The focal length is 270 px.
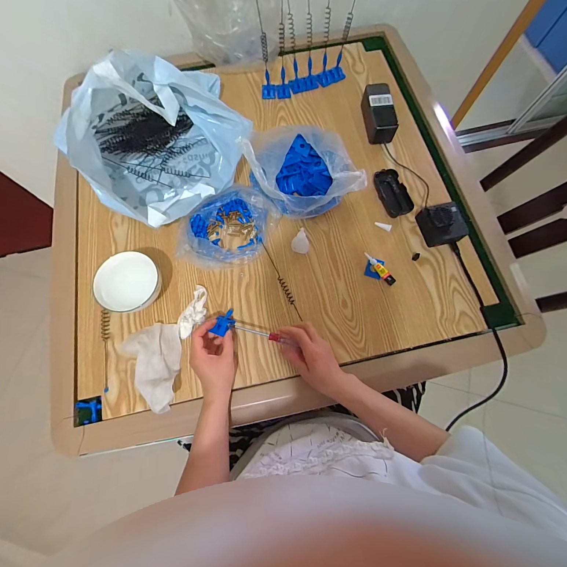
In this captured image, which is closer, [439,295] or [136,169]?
[439,295]

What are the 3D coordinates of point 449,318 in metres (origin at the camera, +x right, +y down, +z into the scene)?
(0.319, 0.068, 0.517)

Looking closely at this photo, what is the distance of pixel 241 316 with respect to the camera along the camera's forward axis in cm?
52.1

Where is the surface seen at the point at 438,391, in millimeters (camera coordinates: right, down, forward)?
(842, 583, 1464)

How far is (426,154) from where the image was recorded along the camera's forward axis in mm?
636

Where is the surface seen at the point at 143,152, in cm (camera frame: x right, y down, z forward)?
(-32.1, -30.1, 61.8)

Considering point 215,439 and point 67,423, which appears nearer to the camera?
point 215,439

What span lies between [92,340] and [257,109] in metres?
0.640

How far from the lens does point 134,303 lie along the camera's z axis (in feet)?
1.546

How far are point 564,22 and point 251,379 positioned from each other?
2.468m

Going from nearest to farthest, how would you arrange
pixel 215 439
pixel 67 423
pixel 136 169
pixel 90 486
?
pixel 215 439, pixel 67 423, pixel 136 169, pixel 90 486

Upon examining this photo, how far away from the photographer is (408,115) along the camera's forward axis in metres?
0.674

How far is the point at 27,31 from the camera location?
80.7 centimetres

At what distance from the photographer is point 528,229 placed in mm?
678

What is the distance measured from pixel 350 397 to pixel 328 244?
0.295 m

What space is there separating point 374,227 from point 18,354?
1895 millimetres

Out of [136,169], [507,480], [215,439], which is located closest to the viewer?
[507,480]

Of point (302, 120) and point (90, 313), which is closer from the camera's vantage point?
point (90, 313)

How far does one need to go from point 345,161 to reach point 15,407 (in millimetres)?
1944

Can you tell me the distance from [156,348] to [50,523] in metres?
1.594

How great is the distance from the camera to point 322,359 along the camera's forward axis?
436 mm

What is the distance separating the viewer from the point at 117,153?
0.607 meters

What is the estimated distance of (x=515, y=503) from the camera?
0.227 m
